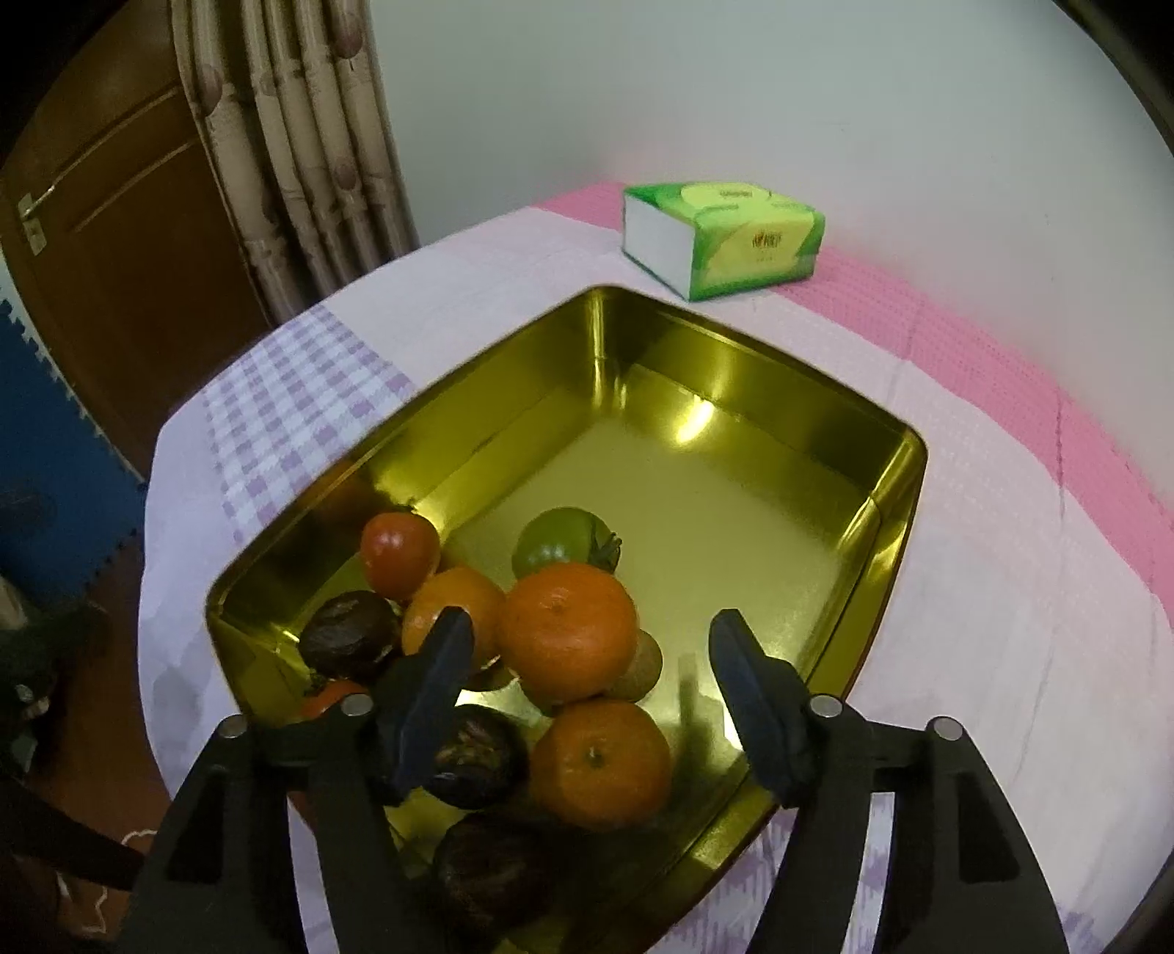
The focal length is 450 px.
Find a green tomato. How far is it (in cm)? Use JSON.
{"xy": [562, 540], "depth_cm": 14.5}
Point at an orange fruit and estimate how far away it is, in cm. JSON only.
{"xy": [478, 592], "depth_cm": 13.9}
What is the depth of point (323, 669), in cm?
12.6
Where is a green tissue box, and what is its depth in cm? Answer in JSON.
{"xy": [723, 239], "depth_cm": 25.2}
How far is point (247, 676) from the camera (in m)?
0.113
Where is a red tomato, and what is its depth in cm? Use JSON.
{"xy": [400, 555], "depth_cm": 15.2}
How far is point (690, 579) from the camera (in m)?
0.167
